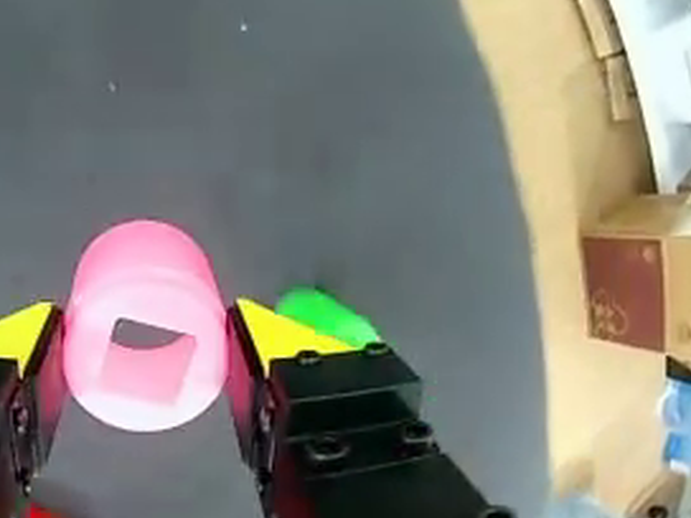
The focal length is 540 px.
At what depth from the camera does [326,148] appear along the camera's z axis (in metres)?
0.227

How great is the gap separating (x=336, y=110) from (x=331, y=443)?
17.1cm

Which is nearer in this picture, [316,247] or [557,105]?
[316,247]

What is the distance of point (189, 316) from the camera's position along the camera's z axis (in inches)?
4.22

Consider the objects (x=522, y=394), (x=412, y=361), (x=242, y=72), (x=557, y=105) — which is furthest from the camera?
(x=557, y=105)

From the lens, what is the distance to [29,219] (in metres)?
0.184

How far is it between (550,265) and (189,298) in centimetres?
134.2

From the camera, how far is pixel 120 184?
19.6 cm

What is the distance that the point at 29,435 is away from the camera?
0.261 feet

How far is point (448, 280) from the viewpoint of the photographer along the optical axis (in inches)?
10.36

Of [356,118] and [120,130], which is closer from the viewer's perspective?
[120,130]

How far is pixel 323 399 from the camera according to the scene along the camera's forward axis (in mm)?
87

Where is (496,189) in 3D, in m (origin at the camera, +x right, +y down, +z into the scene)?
(0.078, -0.031, 0.267)

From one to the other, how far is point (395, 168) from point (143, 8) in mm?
130

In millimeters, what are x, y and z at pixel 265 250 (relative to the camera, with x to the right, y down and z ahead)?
(-33, -4, 224)

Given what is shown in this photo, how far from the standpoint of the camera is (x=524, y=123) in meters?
1.234

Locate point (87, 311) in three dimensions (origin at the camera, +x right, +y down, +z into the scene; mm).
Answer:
(-51, 12, 101)

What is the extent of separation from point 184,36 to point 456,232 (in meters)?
0.156

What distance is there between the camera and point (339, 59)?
22.3 cm

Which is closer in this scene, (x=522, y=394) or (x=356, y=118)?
(x=356, y=118)

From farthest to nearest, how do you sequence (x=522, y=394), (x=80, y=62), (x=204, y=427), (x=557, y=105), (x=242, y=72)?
(x=557, y=105) > (x=522, y=394) > (x=204, y=427) > (x=242, y=72) > (x=80, y=62)

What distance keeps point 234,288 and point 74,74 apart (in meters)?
0.110

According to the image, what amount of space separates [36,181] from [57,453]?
12.3cm
